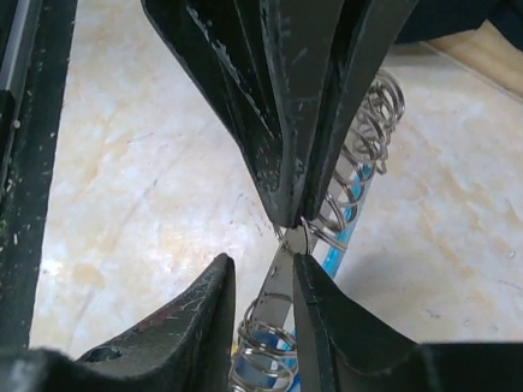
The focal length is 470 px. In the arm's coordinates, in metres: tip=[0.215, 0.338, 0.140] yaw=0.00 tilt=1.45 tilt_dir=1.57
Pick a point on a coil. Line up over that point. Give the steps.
Coil: pixel (263, 364)
Where the gripper would land: (267, 265)
Gap right in the picture ≈ 0.000 m
Gap up in the picture ≈ -0.022 m
Picture right, in the arm's axes = (cos(yaw), sin(yaw)) = (cos(0.00), sin(0.00)) = (1.000, 0.000)
Picture up, in the arm's axes = (-sin(yaw), cos(yaw)) = (0.000, 1.000)
Move = gap right · picture right + gap up · picture up = 0.000 · (1.000, 0.000) + (-0.022) · (0.000, 1.000) = (0.000, -0.022) m
Goal = tip + move = (0.215, 0.338) + (0.000, -0.022) = (0.215, 0.316) m
Length of the move = √(0.000² + (-0.022)²) = 0.022 m
Lined up before the move (within 0.02 m)? 0.022 ≥ 0.02, so no
